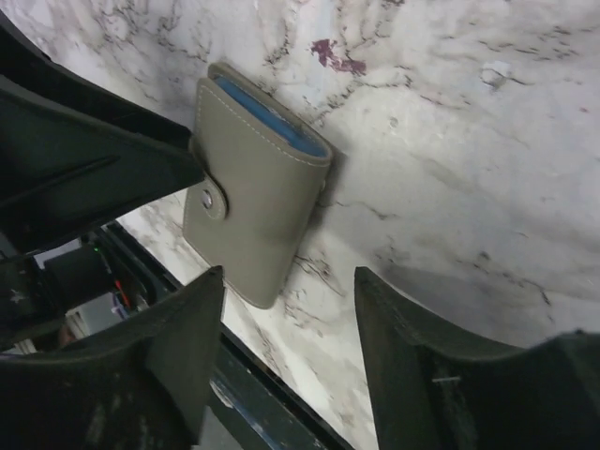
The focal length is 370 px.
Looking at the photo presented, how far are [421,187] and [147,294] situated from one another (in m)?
0.34

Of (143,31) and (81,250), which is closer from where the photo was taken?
(143,31)

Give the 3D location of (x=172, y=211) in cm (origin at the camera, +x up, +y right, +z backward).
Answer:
(1.2, -9.9, -27.8)

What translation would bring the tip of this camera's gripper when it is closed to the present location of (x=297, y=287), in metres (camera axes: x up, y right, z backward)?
(-0.013, 0.003, -0.051)

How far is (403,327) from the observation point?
84 mm

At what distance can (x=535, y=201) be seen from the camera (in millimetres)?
104

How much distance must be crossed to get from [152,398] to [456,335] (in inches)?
2.63

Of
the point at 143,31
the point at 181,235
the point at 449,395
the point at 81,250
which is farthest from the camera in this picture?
the point at 81,250

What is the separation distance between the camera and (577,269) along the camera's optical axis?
103mm

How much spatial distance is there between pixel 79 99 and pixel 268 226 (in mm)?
118

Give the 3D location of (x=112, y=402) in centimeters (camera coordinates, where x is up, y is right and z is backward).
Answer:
(-3.0, -3.3, -6.3)

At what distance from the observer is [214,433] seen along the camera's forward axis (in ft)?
1.36

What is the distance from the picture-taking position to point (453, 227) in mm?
124

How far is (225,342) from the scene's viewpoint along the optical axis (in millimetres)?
300

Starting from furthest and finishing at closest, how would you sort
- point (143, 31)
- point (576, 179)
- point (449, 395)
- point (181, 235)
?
point (181, 235)
point (143, 31)
point (576, 179)
point (449, 395)

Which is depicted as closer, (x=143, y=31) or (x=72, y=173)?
(x=72, y=173)

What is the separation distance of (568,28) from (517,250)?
6.0 cm

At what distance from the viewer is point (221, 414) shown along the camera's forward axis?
1.214ft

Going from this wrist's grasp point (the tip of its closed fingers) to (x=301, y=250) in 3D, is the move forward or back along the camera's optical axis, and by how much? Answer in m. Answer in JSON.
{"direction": "forward", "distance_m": 0.038}

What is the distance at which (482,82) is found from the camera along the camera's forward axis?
10.2 cm

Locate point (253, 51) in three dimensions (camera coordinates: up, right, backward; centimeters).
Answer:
(7.7, -2.1, -15.9)

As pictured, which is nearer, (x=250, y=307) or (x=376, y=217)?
(x=376, y=217)

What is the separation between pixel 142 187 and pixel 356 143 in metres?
0.10

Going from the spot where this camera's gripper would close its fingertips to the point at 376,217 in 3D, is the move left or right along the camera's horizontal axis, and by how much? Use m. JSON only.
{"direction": "right", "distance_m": 0.035}

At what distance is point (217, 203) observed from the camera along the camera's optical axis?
0.18m

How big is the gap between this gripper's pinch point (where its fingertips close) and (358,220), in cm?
3.7
